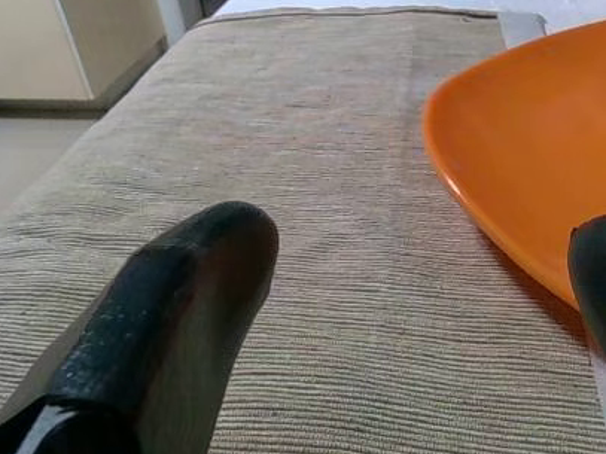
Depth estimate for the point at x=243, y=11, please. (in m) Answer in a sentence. The camera is separated from the point at x=243, y=11 by 0.346 m.
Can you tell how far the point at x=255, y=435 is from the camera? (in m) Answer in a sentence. From where the picture was taken, the point at x=255, y=435 is about 0.126 m away.
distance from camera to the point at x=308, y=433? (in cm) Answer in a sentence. The point at x=308, y=433 has a depth from the camera of 12.4 cm.
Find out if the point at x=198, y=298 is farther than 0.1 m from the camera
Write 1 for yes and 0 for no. 0
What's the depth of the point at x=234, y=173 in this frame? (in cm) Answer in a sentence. The range from the camera to the point at x=234, y=173 is 20.4 cm.
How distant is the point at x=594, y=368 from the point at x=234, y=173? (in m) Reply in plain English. Straight-line distance, the point at x=234, y=173 to the point at x=594, y=368: 0.126 m.
